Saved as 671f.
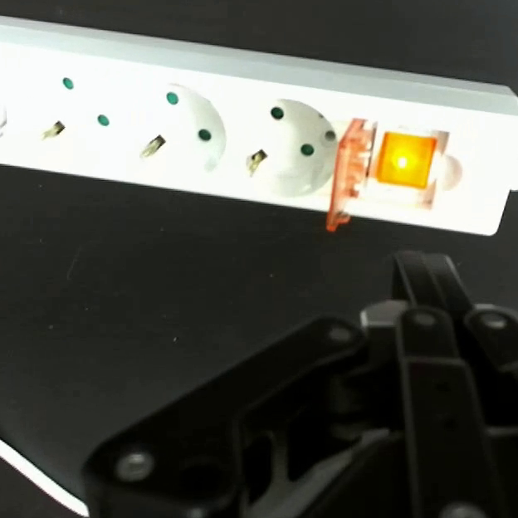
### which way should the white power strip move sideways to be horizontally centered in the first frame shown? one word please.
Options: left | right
right

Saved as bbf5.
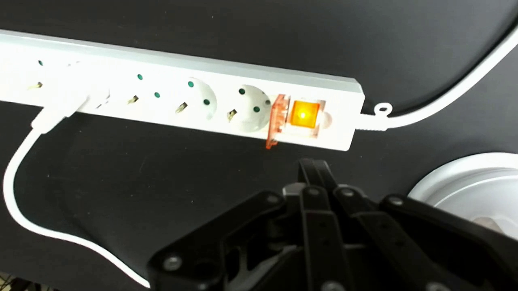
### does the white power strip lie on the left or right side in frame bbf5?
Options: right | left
left

